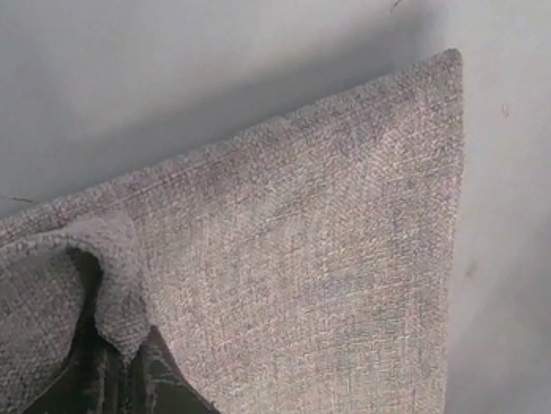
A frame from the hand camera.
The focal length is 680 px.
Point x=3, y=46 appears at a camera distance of 11.3cm.
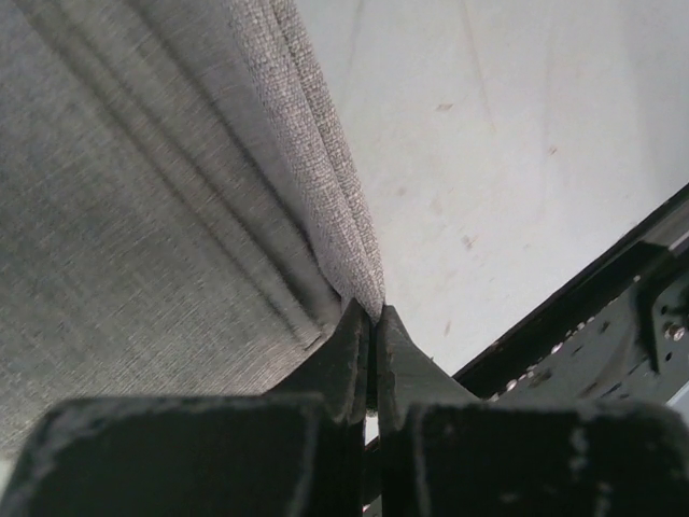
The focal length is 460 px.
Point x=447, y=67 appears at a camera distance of 16.8cm.
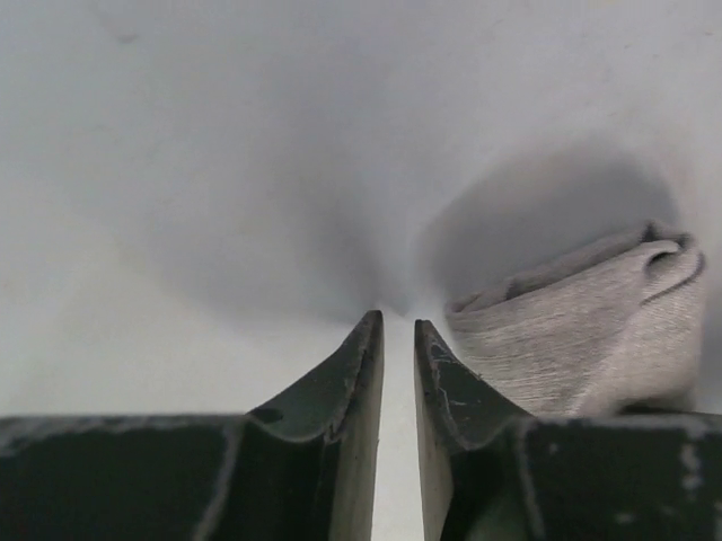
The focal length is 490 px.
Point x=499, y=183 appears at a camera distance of 14.5cm.
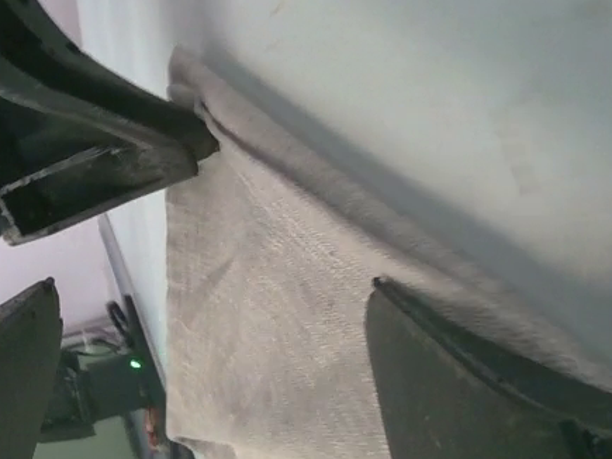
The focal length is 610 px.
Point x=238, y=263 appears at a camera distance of 25.0cm.
